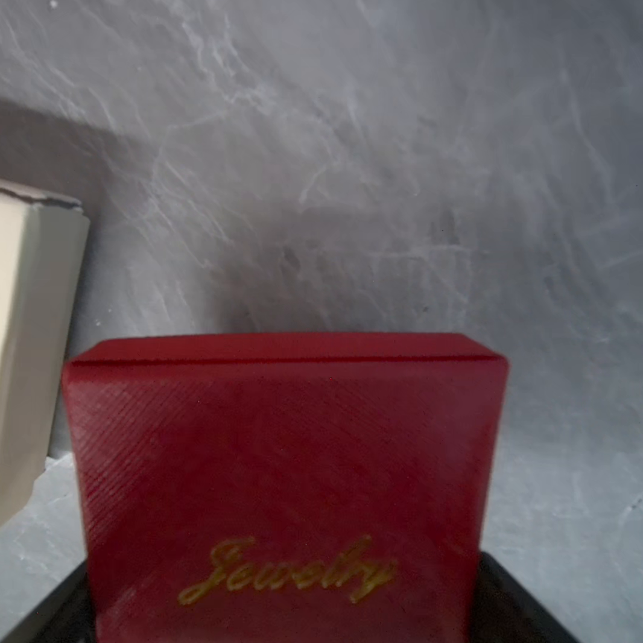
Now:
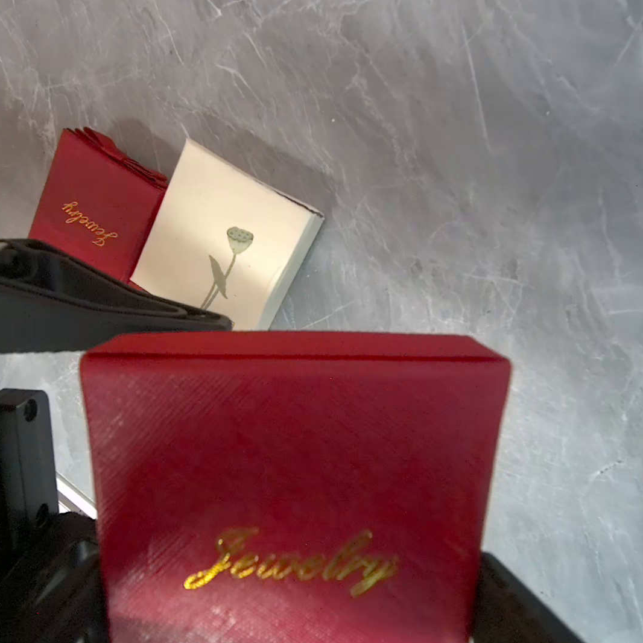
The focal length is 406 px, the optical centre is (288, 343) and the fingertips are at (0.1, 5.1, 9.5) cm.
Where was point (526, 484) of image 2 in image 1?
[534, 557]
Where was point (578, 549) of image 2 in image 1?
[620, 621]
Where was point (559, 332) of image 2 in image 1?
[540, 315]
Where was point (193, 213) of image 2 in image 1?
out of view
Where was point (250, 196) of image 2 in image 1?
out of view
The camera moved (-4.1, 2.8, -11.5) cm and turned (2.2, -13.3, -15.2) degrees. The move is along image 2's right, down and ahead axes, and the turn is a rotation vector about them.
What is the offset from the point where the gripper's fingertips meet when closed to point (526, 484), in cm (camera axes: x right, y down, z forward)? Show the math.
Same point in image 1: (534, 557)
Lens distortion: small
Without the rotation = (534, 557) rotated by (-2.2, 13.3, 15.2) degrees = (608, 701)
Shift in y = 701 - 484 = 217 px
Pixels from centre = 701 - 343 = 358 px
Depth = (focal length * move down - pixels from centre * move ahead) / shift = (406 * 2.8 - 358 * (-11.5)) / 217 = (1136.8 - (-4117)) / 217 = 5253.8 / 217 = 24.2 cm
Right of the camera ≈ 14.2 cm
Down from the camera ≈ 7.8 cm
Offset = (right, down, depth) - fingertips = (14.2, 7.8, 24.2) - (0.1, 5.1, 9.5) = (14.1, 2.7, 14.7) cm
Between the fingers? no
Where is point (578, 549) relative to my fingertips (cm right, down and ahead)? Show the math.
Same point in image 1: (620, 621)
Lens distortion: small
Without the rotation = (620, 621) rotated by (-2.2, 13.3, 15.2) degrees = (710, 832)
Shift in y = 832 - 549 = 283 px
Pixels from centre = 832 - 343 = 489 px
Depth = (focal length * move down - pixels from centre * move ahead) / shift = (406 * 2.8 - 489 * (-11.5)) / 283 = (1136.8 - (-5623.5)) / 283 = 6760.3 / 283 = 23.9 cm
Right of the camera ≈ 17.1 cm
Down from the camera ≈ 11.3 cm
Offset = (right, down, depth) - fingertips = (17.1, 11.3, 23.9) - (0.1, 5.1, 9.5) = (17.0, 6.2, 14.4) cm
Between the fingers? no
